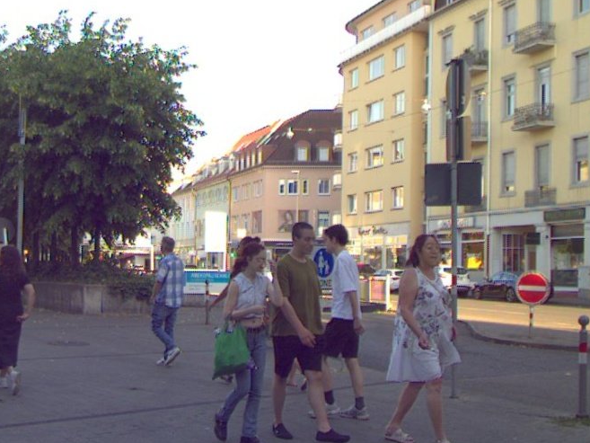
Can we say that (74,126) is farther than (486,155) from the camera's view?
No

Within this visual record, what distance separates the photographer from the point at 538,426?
27.6ft

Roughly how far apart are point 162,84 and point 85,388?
501 inches

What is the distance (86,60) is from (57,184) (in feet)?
12.5

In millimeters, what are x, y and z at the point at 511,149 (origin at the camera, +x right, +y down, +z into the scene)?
(11304, -3706, 50962)

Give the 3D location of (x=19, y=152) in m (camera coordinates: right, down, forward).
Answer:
(-6.57, -1.60, 20.34)

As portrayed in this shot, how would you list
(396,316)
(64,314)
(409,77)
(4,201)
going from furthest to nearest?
(409,77) → (4,201) → (64,314) → (396,316)

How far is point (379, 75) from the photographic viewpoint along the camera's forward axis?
2596 inches

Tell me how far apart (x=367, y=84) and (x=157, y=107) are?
4809cm

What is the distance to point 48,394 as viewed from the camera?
28.6 ft

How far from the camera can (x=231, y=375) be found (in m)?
7.33

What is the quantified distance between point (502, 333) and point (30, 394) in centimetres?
1135

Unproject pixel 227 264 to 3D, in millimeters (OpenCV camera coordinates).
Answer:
(-591, 351, 7450)

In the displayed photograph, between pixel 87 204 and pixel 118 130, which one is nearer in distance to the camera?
pixel 118 130

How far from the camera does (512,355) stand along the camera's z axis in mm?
14460

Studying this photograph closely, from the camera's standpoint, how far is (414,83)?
62.3 meters

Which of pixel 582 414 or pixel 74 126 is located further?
pixel 74 126

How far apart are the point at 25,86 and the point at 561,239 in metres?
36.8

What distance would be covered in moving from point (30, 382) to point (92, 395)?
0.89 meters

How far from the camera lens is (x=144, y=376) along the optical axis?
33.3ft

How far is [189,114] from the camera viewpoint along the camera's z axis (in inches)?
843

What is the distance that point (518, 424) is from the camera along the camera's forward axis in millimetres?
8444

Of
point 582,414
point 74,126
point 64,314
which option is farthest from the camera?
point 74,126
